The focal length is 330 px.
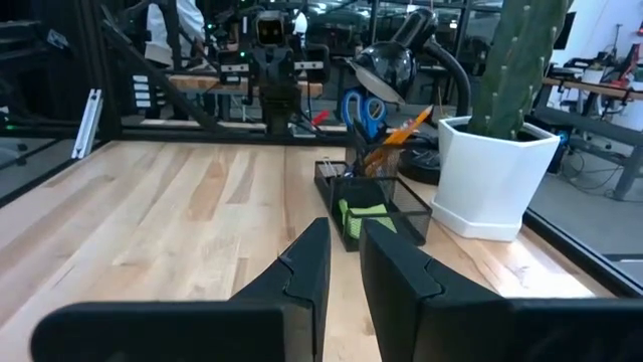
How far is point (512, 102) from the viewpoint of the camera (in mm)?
384

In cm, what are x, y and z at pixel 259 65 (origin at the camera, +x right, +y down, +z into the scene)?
(-10.0, -18.7, 54.1)

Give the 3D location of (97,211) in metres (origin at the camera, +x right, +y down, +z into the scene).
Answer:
(-0.299, 0.045, 0.435)

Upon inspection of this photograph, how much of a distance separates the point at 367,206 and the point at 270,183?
0.171 meters

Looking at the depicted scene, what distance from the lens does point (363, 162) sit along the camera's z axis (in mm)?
493

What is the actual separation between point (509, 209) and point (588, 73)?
3.661 metres

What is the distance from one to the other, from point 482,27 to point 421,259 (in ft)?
19.241

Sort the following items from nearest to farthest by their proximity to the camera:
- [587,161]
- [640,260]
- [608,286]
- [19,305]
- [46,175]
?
[19,305], [608,286], [46,175], [640,260], [587,161]

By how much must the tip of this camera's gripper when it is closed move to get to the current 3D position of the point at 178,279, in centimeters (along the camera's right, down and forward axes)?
(-15.4, 8.3, 21.9)

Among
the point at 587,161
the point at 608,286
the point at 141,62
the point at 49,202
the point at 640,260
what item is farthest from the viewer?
the point at 587,161

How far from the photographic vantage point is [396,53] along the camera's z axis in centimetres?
56.2

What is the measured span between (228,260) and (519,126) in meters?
0.381

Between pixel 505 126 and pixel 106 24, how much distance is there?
708 mm

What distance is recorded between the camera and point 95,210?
1.434 ft

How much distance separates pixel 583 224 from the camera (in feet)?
7.213

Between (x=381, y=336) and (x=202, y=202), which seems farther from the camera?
(x=202, y=202)

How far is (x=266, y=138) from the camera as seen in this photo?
73.7 cm

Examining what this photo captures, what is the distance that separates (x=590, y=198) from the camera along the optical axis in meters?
2.600

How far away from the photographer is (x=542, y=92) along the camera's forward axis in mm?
3452

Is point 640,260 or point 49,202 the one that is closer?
point 49,202

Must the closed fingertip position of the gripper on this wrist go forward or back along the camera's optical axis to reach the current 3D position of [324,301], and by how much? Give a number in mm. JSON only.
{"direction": "back", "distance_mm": 38}

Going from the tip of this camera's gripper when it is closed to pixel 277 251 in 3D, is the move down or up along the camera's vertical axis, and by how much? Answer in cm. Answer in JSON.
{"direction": "down", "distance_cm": 6.7}

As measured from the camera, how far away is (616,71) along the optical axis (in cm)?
308.9

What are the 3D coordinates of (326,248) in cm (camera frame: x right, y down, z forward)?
(0.2, 1.8, 8.2)

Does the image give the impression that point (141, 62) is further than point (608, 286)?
Yes

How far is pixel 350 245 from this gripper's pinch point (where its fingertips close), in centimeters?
29.0

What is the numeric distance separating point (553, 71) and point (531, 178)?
12.584 ft
